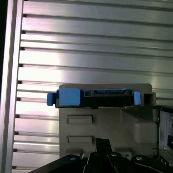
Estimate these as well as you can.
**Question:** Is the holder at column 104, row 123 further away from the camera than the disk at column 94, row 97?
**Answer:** yes

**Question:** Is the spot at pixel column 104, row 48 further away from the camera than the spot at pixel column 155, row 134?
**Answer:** yes

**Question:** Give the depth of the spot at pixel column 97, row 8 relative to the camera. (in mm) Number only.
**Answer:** 341

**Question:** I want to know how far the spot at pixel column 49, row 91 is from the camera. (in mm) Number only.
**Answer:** 338

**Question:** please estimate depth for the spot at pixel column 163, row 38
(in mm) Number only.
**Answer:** 334

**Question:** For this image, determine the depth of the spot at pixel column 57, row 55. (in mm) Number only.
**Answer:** 341

